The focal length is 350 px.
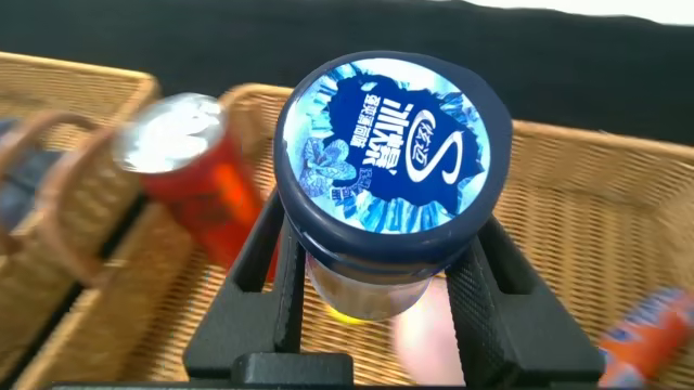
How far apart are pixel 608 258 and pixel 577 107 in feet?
0.573

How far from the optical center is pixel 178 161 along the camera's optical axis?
0.574 feet

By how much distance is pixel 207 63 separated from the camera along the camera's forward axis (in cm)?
47.1

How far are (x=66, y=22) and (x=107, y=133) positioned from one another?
455mm

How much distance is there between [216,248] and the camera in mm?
230

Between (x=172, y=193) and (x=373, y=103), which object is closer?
(x=373, y=103)

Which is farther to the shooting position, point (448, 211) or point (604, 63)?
point (604, 63)

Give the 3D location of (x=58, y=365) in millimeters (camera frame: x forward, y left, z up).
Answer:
(210, 172, -101)

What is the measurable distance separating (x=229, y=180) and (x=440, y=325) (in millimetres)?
150

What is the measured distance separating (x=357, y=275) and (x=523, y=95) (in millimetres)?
390

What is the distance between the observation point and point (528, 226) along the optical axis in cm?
29.9

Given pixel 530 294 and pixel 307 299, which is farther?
pixel 307 299

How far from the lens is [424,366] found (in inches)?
8.17

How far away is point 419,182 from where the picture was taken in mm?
61

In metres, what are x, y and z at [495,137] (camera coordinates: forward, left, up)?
(0.064, -0.028, 0.011)

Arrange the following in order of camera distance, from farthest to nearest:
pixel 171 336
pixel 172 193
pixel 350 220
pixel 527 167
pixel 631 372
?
pixel 527 167, pixel 171 336, pixel 631 372, pixel 172 193, pixel 350 220

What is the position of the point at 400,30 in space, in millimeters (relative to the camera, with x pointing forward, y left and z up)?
(427, -69, 204)

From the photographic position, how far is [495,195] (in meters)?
0.061

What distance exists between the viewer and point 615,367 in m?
0.208

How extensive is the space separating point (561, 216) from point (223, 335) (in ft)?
1.036

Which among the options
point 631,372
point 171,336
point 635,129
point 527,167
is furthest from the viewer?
point 635,129

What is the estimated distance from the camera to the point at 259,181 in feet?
1.118

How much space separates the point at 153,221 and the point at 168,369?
10.9cm
